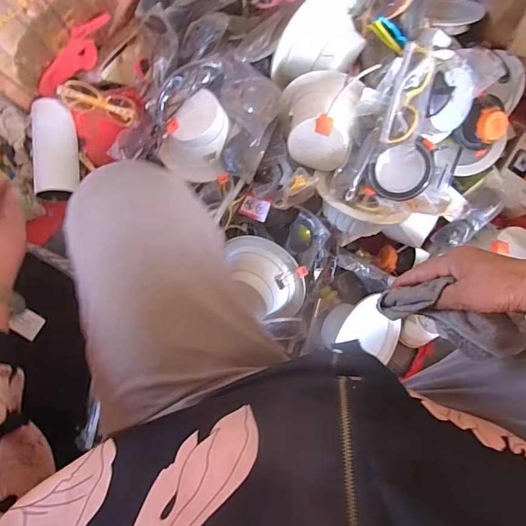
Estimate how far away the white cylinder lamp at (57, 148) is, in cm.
75.1
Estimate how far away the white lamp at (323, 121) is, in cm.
64.0
